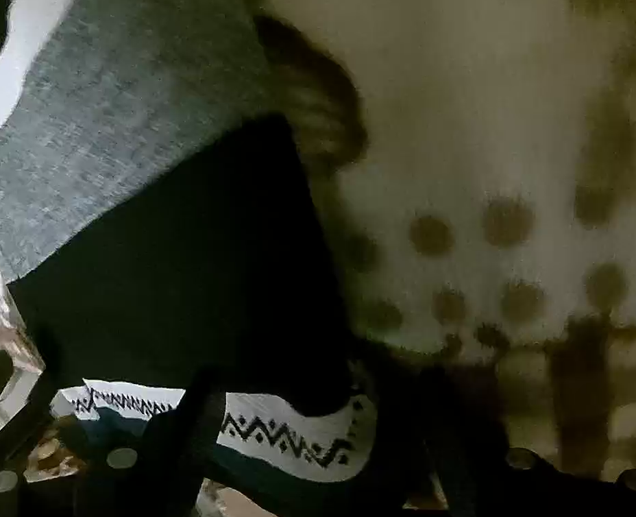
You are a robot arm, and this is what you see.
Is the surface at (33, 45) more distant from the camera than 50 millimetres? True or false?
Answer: true
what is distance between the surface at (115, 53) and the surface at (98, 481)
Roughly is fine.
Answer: about 11 centimetres
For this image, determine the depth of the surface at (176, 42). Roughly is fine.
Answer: about 9 centimetres
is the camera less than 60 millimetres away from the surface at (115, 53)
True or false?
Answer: false
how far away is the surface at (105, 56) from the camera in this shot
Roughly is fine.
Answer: about 10 centimetres
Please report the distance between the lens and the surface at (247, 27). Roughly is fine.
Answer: about 8 centimetres
